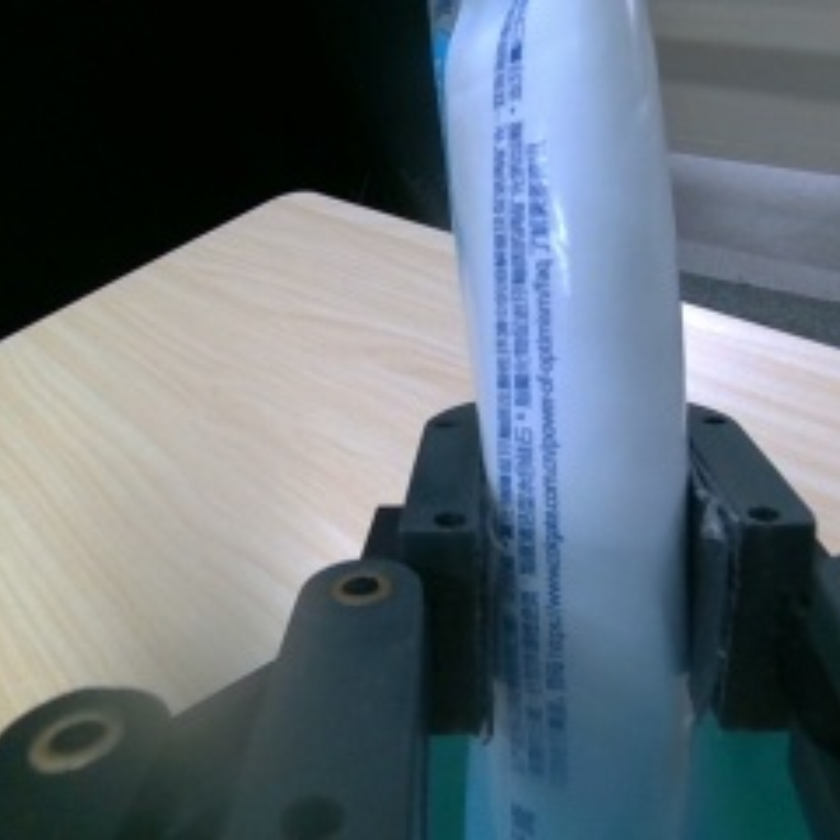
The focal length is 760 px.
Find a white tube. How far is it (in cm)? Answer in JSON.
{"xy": [554, 148], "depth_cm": 8.0}
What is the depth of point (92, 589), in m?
0.302
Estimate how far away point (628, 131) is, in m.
0.080
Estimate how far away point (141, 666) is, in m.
0.270
